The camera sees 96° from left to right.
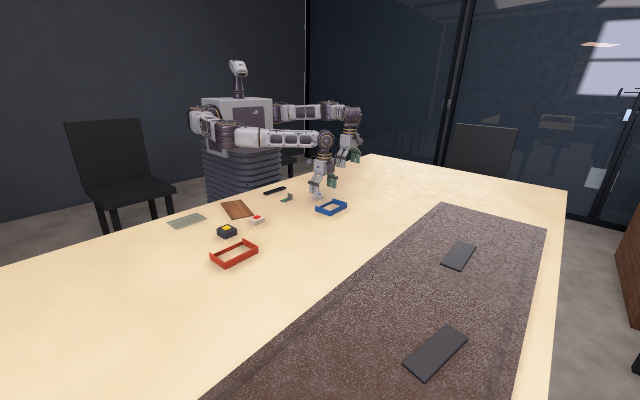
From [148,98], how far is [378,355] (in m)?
3.64

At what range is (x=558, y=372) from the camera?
1.37 metres

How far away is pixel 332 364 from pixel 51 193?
347.8cm

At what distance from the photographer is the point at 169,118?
3444 millimetres

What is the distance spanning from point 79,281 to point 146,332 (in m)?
0.31

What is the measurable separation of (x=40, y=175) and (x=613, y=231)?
545.1cm

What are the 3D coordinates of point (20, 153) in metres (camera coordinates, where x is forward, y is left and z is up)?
(2.562, 2.660, 0.413)

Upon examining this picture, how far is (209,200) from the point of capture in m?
1.83

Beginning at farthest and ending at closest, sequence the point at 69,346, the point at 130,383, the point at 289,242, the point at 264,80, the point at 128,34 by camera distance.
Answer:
1. the point at 264,80
2. the point at 128,34
3. the point at 289,242
4. the point at 69,346
5. the point at 130,383

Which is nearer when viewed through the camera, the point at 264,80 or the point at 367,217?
the point at 367,217

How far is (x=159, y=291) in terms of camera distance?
72.5 centimetres

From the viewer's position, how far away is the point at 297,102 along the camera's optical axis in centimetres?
497.5

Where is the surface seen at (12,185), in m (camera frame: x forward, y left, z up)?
(2.575, 2.745, 0.129)

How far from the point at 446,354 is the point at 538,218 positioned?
37.13 inches

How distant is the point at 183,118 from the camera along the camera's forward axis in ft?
11.71

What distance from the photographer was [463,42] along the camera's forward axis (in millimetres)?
3162

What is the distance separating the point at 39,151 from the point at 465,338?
3.61 metres

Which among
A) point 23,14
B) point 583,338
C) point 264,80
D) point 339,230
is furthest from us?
point 264,80

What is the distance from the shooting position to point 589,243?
2.53 metres

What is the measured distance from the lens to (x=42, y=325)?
0.62 m

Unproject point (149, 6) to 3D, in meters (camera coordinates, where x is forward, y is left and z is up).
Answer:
(3.006, 1.777, 2.017)

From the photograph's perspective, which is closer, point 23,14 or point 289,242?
point 289,242

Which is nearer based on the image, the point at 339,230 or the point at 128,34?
the point at 339,230
